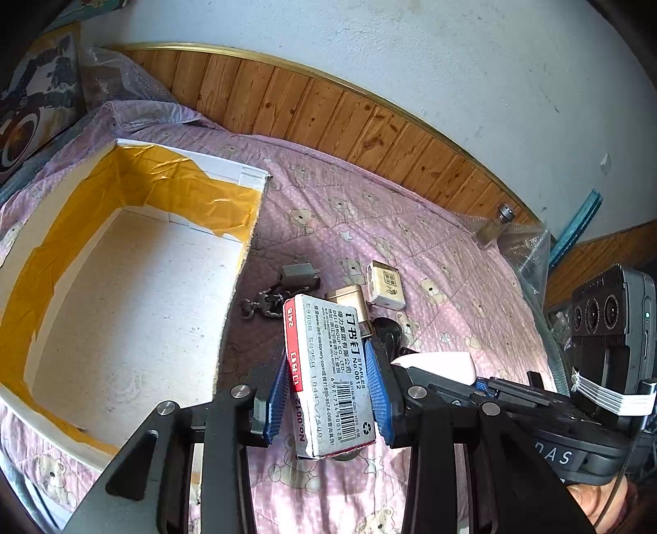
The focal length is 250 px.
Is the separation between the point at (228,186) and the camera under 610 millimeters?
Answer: Yes.
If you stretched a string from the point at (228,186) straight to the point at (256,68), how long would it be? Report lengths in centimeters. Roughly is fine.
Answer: I'd say 42 centimeters.
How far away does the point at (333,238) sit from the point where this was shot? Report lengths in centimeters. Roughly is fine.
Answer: Maybe 42 centimeters.
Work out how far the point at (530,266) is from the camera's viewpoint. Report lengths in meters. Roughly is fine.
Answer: 0.82 meters.
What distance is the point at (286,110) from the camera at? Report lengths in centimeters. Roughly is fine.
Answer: It's roughly 52 centimeters from the lens.
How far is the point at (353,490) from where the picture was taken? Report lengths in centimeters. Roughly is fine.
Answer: 19 centimeters.
